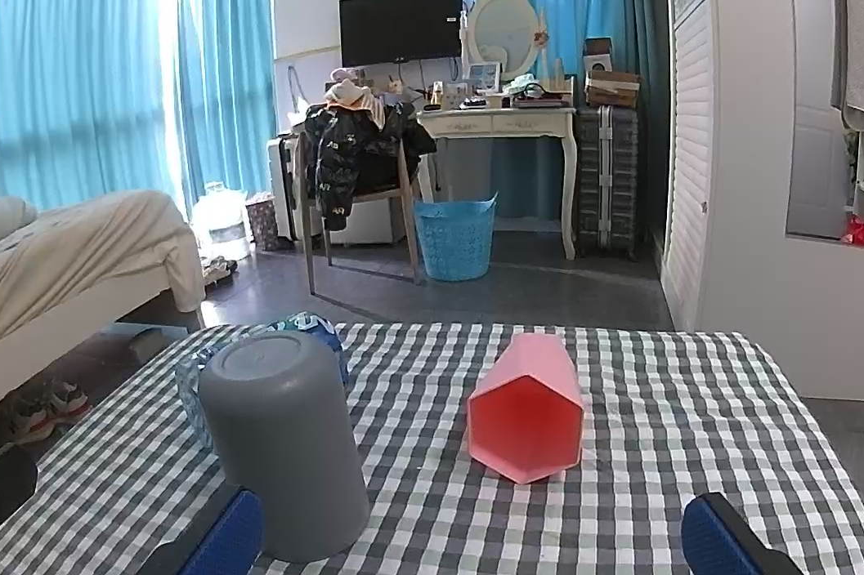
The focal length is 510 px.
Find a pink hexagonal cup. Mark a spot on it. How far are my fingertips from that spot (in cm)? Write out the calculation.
Where the fingertips would meet: pixel (478, 484), depth ≈ 12.9 cm
Pink hexagonal cup: pixel (529, 411), depth ≈ 26.3 cm
Forward = object depth − fingertip depth = 26.3 − 12.9 = 13.4 cm
Right of the fingertips ≈ 2.7 cm
Down from the fingertips ≈ -0.2 cm
Straight-line distance = √(forward² + right² + down²) = √(13.4² + 2.7² + (-0.2)²) = 13.7 cm
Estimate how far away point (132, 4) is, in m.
2.260
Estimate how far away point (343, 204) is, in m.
1.716
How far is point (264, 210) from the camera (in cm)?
271.3
